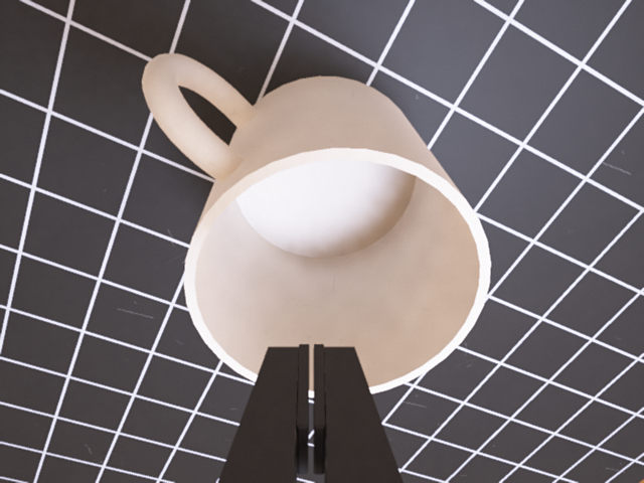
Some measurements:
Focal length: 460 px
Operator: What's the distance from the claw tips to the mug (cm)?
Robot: 14
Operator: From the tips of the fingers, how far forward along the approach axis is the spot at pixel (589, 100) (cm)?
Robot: 14
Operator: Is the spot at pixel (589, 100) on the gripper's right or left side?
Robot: right
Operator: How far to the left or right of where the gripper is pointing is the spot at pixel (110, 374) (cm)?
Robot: 12 to the left
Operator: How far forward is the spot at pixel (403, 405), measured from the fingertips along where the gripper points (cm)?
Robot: 13
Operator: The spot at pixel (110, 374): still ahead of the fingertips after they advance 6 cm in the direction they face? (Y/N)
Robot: Y.
